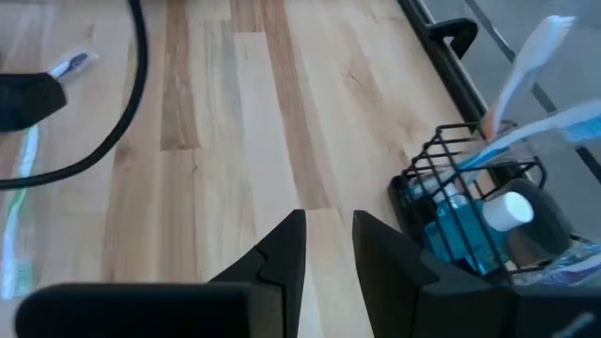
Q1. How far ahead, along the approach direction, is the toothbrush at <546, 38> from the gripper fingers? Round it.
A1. 4 in

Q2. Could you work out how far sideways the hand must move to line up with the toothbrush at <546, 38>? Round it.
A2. 5 in to the right

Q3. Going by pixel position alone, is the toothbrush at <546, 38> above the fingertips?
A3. Yes

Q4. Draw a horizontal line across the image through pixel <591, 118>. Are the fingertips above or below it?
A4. Below

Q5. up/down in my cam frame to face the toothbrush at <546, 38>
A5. Up

